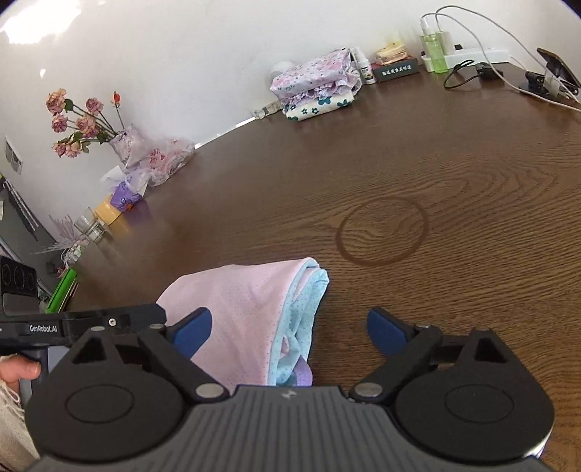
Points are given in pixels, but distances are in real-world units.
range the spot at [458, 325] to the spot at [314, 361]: 90 millimetres
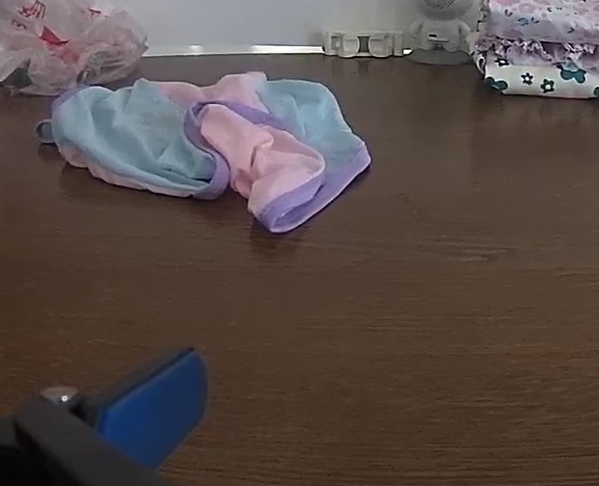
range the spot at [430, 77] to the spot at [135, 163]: 382 millimetres
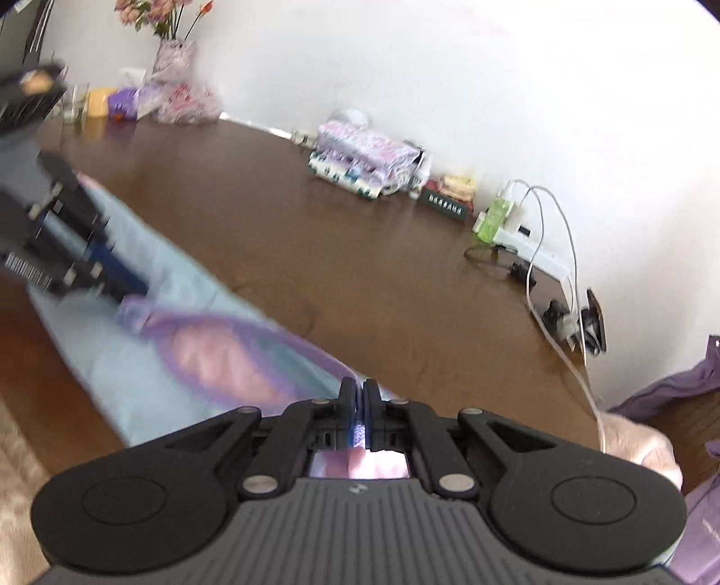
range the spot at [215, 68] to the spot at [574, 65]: 984 millimetres
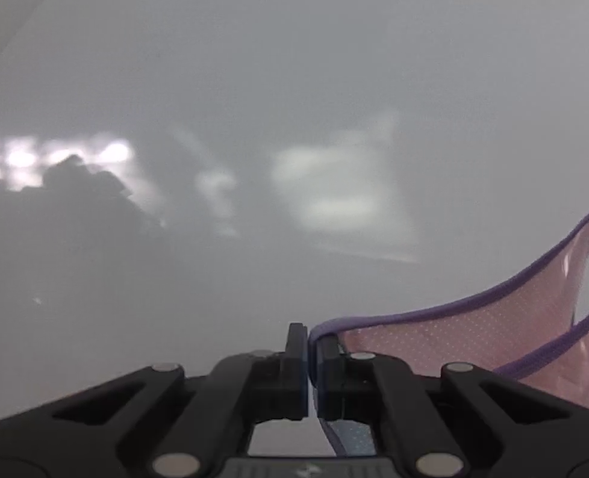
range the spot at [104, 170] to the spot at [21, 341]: 526 millimetres
